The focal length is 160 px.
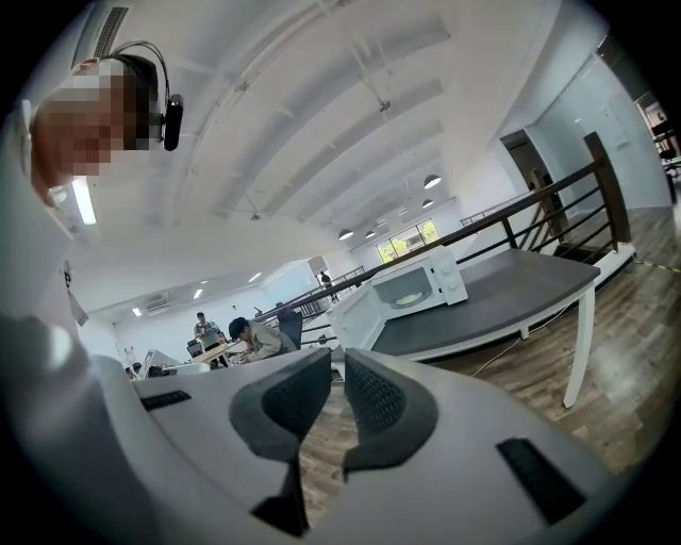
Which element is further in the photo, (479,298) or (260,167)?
(260,167)

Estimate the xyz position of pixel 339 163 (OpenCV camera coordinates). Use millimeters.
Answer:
(34, -2948, 3918)

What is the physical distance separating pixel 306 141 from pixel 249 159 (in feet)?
4.041

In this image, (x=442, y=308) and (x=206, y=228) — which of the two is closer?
(x=442, y=308)

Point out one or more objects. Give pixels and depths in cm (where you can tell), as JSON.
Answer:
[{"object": "open microwave", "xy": [420, 282]}, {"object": "plate", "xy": [407, 301], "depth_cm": 86.4}]

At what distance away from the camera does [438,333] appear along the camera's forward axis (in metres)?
0.546

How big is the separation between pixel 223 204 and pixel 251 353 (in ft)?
12.145

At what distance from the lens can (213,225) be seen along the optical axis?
3.402 m

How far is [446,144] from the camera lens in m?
3.695

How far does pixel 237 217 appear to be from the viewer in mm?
3992

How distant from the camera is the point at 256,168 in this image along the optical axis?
2771 millimetres

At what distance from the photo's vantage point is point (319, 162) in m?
3.700

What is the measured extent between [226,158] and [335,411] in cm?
402.6

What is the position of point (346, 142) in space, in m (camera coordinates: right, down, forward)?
(0.184, -3.116, 3.272)

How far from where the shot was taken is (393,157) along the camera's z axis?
4199 millimetres

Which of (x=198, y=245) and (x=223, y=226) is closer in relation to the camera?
(x=198, y=245)

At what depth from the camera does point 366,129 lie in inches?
117.51

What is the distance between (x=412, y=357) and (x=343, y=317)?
0.311 m
